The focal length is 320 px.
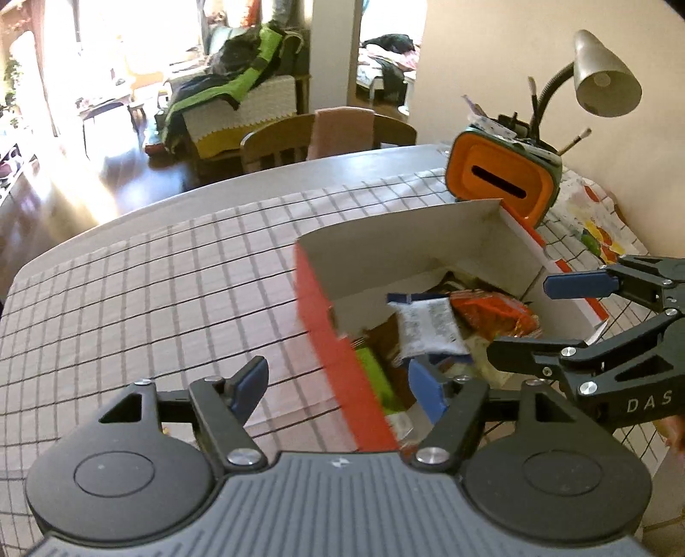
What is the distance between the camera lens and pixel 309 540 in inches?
1.51

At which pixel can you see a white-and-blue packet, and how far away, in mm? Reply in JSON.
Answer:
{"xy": [428, 326], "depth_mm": 268}

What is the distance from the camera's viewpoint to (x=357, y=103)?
115.43 inches

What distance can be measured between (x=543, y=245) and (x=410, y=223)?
16.4cm

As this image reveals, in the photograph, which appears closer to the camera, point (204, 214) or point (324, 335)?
point (324, 335)

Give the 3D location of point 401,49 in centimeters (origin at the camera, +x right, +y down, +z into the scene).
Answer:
(66.2, -251.2, 269.9)

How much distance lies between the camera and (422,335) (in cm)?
26.2

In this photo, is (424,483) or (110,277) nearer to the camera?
(424,483)

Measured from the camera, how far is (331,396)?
0.307 m

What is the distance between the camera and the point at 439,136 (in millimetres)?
1054

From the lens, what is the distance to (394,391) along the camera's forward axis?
0.963 ft

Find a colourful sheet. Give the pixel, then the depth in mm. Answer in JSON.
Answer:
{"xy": [600, 231], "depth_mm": 500}

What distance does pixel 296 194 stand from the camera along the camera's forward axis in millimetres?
522

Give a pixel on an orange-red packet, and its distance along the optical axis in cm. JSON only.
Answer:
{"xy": [492, 308], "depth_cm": 29.0}

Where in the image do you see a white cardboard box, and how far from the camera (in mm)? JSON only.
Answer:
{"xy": [407, 252], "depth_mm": 374}

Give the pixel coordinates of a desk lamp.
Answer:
[604,81]

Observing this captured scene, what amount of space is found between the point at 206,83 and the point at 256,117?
37.2cm

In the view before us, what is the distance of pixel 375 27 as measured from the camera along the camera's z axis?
292.0cm

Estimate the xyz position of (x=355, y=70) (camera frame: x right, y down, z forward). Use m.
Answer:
(0.112, -1.473, 1.850)

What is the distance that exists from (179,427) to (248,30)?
2.310 m

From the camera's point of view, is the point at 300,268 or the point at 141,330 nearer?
the point at 300,268

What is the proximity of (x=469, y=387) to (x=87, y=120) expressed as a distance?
147.81 inches

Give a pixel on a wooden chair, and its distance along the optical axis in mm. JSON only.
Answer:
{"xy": [292, 140], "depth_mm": 721}
